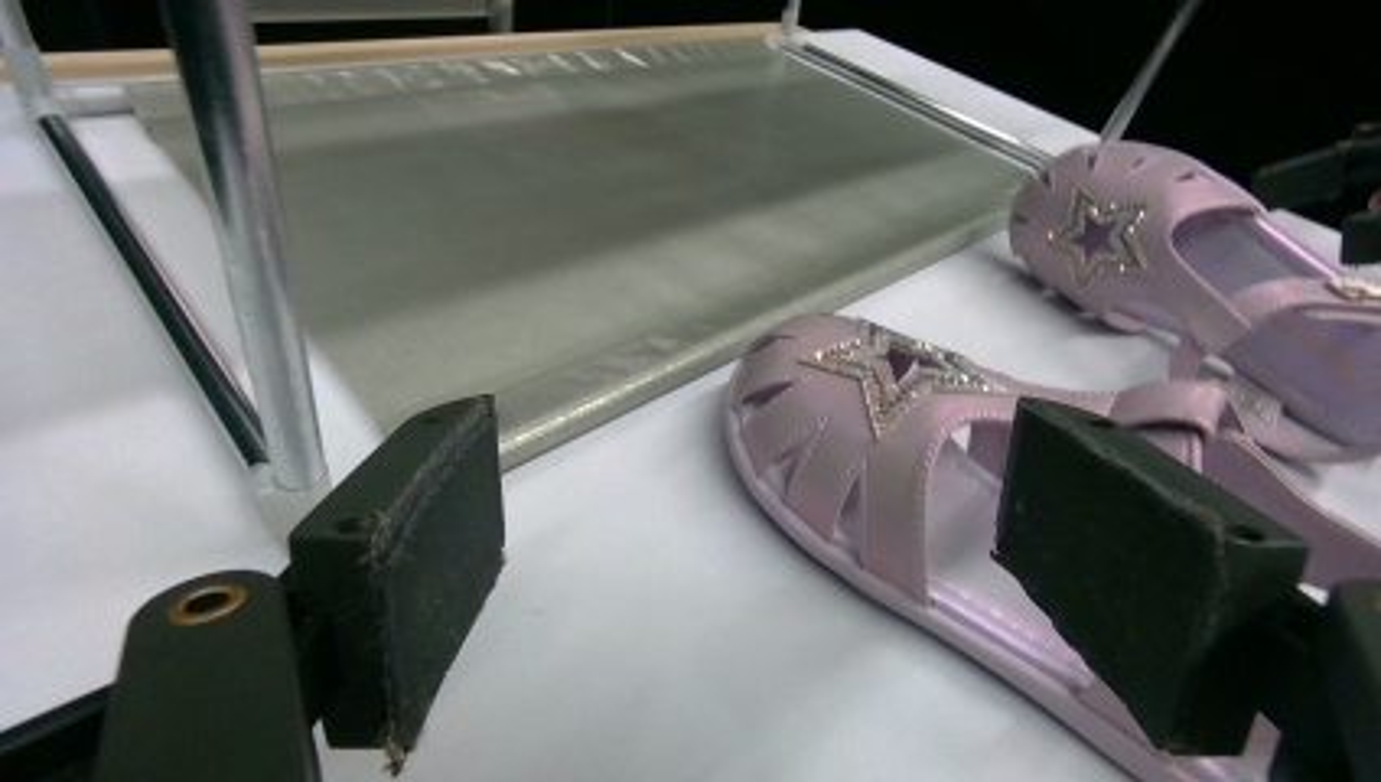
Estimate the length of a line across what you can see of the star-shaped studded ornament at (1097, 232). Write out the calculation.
Real span ≈ 3.3 cm
Endpoints: (1097, 200), (1097, 278)
Span in the image = 278 − 200 = 78 px
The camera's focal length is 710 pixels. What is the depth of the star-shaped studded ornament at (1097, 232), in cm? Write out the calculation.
Distance = focal length × real span ÷ span in the image = 710 × 3.3 ÷ 78 = 30.0 cm
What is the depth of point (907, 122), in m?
0.476
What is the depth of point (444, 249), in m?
0.265
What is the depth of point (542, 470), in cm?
20.2
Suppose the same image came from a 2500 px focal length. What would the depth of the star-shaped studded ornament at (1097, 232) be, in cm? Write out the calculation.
Distance = focal length × real span ÷ span in the image = 2500 × 3.3 ÷ 78 = 105.8 cm
